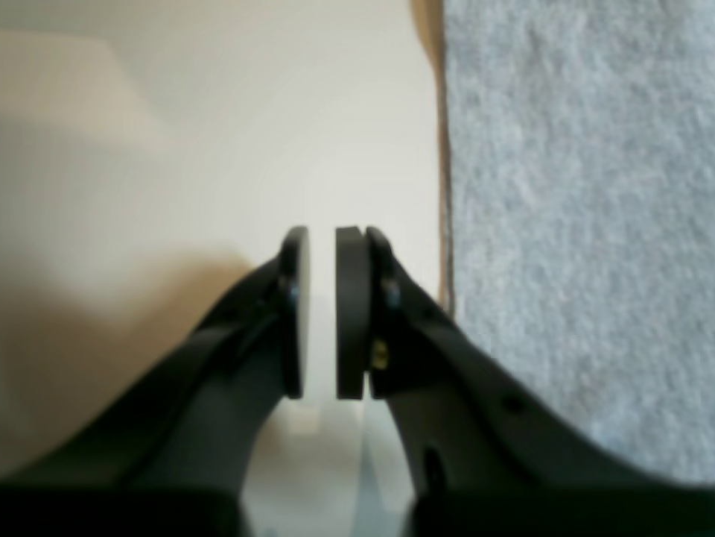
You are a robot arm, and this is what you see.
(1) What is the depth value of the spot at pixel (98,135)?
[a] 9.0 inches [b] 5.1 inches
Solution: [a]
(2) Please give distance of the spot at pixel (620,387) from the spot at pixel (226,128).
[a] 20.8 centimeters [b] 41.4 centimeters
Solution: [a]
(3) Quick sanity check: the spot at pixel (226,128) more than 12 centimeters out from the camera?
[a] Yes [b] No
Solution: [a]
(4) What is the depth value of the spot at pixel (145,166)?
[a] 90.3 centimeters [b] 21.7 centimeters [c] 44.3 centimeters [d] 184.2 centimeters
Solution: [b]
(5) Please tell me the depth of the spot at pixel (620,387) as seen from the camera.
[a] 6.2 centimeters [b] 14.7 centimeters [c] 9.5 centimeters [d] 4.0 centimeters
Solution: [b]
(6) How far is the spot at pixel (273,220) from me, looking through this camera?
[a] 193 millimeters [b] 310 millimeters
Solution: [a]
